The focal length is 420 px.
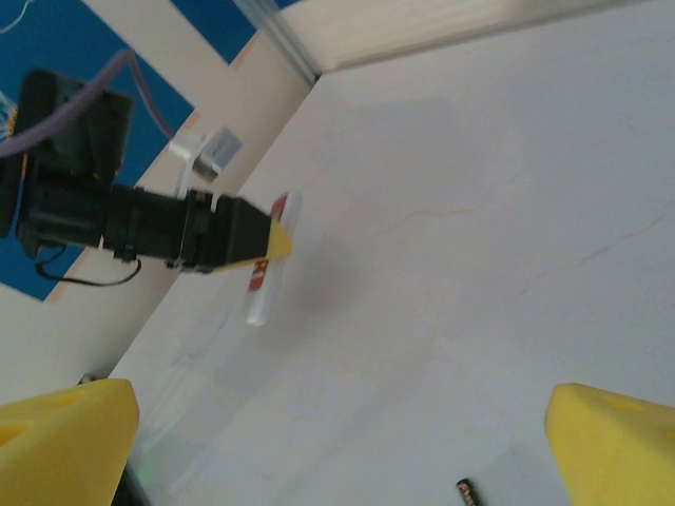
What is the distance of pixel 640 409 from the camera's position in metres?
0.076

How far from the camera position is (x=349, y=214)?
52.4cm

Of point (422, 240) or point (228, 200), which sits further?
point (422, 240)

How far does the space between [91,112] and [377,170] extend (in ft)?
1.119

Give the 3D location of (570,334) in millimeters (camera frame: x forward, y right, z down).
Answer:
(293, 167, 58)

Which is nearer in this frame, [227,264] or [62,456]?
[62,456]

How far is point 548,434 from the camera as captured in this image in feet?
0.308

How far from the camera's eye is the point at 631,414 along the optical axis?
0.074 m

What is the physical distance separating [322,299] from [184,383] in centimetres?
22.5

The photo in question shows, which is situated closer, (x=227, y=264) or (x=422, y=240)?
(x=227, y=264)

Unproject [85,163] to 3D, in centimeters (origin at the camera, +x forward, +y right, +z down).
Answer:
(29.8, -18.1, -6.5)

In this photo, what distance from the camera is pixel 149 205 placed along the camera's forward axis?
0.329 m

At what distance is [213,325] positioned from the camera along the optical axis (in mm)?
565

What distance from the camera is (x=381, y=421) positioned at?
1.123 feet

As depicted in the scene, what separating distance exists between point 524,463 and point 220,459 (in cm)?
29.7

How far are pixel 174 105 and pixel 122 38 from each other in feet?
0.406

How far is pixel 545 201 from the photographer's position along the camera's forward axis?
36.7 cm
